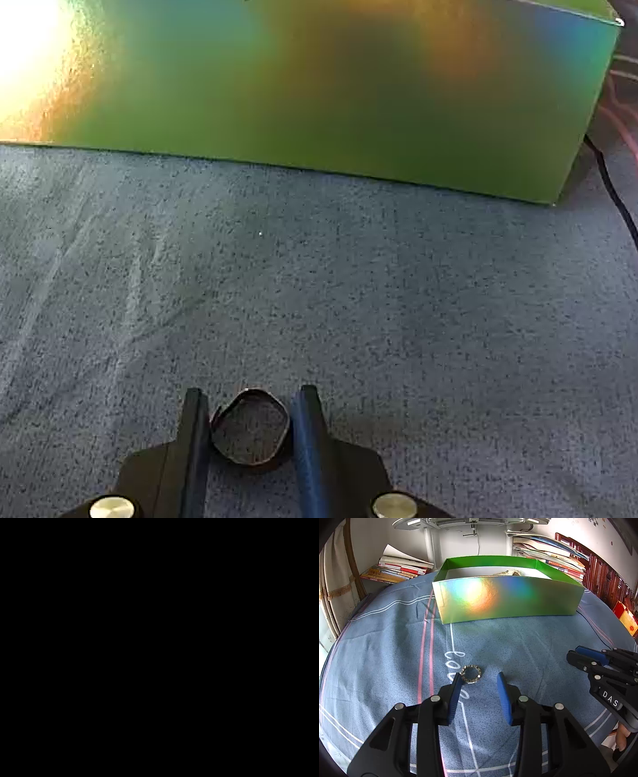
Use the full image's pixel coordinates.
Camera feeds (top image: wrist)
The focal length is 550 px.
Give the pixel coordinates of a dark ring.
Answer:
[251, 431]

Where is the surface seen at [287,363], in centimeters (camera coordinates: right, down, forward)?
(-0.8, 2.7, 14.1)

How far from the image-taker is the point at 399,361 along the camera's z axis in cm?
14.4

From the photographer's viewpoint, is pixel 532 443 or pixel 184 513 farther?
pixel 532 443

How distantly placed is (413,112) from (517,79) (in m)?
0.034

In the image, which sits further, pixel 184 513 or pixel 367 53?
pixel 367 53

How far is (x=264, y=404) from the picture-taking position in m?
0.133

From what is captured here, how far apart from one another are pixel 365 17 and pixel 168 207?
0.286ft

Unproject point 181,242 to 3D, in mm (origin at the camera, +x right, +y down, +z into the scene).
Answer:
(-43, -5, 167)

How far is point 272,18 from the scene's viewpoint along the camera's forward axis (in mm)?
144

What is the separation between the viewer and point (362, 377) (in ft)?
0.458

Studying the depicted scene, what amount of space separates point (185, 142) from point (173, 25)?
0.046m

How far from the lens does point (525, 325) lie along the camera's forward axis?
0.153m

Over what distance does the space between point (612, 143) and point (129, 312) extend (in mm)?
203

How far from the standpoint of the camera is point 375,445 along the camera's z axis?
0.418ft

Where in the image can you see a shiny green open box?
(236, 77)

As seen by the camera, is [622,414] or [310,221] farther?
[310,221]

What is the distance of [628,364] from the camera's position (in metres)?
0.145

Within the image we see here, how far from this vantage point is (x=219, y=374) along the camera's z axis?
0.138 metres
